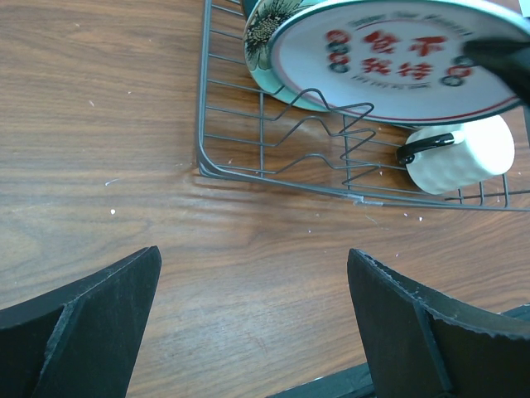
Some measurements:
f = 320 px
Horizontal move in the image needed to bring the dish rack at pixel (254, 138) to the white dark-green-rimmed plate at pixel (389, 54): right.
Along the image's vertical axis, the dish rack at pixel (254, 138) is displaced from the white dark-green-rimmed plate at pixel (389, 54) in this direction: down.
